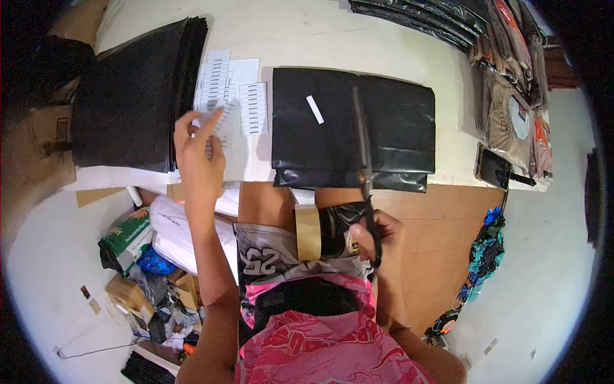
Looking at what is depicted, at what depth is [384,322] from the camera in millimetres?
322

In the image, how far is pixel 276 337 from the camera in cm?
23.2

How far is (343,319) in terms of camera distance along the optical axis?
294 millimetres

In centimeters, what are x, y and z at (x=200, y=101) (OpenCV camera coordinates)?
(-17.4, -16.9, 28.0)

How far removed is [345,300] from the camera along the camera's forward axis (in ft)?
1.345

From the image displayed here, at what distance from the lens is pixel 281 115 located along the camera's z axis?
27.4 centimetres

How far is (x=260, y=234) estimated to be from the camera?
0.401 m

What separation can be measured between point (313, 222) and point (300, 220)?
0.084 feet

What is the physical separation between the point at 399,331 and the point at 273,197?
406 millimetres

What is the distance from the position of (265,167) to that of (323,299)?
1.032 feet

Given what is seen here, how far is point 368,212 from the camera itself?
259 millimetres

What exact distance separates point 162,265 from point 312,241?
1380 mm

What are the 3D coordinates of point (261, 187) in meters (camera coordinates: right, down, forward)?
(-0.079, -0.024, 0.400)

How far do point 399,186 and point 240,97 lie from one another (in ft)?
1.000

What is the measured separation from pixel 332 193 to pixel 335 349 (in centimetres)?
32.0

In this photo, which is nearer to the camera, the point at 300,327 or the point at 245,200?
the point at 300,327

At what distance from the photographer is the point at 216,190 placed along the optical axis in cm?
25.9

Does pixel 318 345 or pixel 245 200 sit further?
pixel 245 200

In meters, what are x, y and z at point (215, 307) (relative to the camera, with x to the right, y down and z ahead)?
(-0.152, 0.193, 0.289)

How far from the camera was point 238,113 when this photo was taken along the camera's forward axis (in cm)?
28.8
